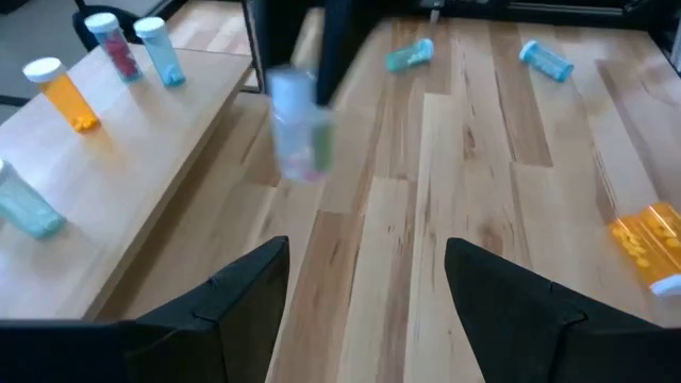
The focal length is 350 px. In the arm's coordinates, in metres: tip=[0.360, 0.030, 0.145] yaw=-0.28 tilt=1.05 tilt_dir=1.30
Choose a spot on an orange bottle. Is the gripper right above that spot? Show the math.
Orange bottle: at (46, 73)
Going straight down, the gripper lands at: (364, 372)
Gap right in the picture ≈ -0.249 m
Gap up in the picture ≈ 0.194 m
Picture right, in the arm's axes = (cos(yaw), sin(yaw)) = (cos(-0.28), sin(-0.28)) = (0.961, -0.276)
Picture up, in the arm's axes = (-sin(yaw), cos(yaw)) = (0.276, 0.961)
Move = gap right × picture right + gap up × picture up = -0.249 × (0.961, -0.276) + 0.194 × (0.276, 0.961) = (-0.186, 0.255) m
Goal = tip + move = (0.360, 0.030) + (-0.186, 0.255) = (0.174, 0.285) m
Distance to move = √((-0.186)² + 0.255²) = 0.316 m
Lined up (within 0.02 m)? 0.316 ≥ 0.02, so no
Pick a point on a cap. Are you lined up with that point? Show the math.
Cap: at (150, 26)
Going straight down, the gripper lands at: (364, 372)
Gap right in the picture ≈ -0.189 m
Gap up in the picture ≈ 0.268 m
Picture right, in the arm's axes = (cos(yaw), sin(yaw)) = (cos(-0.28), sin(-0.28)) = (0.961, -0.276)
Picture up, in the arm's axes = (-sin(yaw), cos(yaw)) = (0.276, 0.961)
Move = gap right × picture right + gap up × picture up = -0.189 × (0.961, -0.276) + 0.268 × (0.276, 0.961) = (-0.108, 0.310) m
Goal = tip + move = (0.360, 0.030) + (-0.108, 0.310) = (0.252, 0.340) m
Distance to move = √((-0.108)² + 0.310²) = 0.328 m
Lined up (within 0.02 m)? 0.328 ≥ 0.02, so no
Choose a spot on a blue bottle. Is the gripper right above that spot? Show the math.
Blue bottle: at (537, 56)
Going straight down, the gripper lands at: (364, 372)
Gap right in the picture ≈ 0.236 m
Gap up in the picture ≈ 0.359 m
Picture right, in the arm's axes = (cos(yaw), sin(yaw)) = (cos(-0.28), sin(-0.28)) = (0.961, -0.276)
Picture up, in the arm's axes = (-sin(yaw), cos(yaw)) = (0.276, 0.961)
Move = gap right × picture right + gap up × picture up = 0.236 × (0.961, -0.276) + 0.359 × (0.276, 0.961) = (0.326, 0.280) m
Goal = tip + move = (0.360, 0.030) + (0.326, 0.280) = (0.686, 0.310) m
Distance to move = √(0.326² + 0.280²) = 0.430 m
Lined up (within 0.02 m)? 0.430 ≥ 0.02, so no
